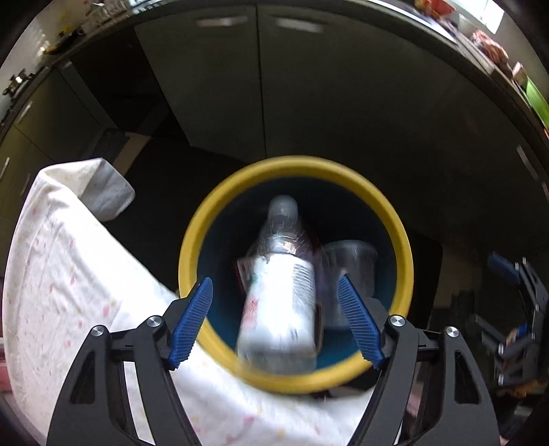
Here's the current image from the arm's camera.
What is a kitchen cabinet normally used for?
Storing dishes and food.
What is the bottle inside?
A round bin.
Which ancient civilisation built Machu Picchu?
The Inca.
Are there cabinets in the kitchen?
Yes, dark ones.
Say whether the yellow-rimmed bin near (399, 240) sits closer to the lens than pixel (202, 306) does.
nope
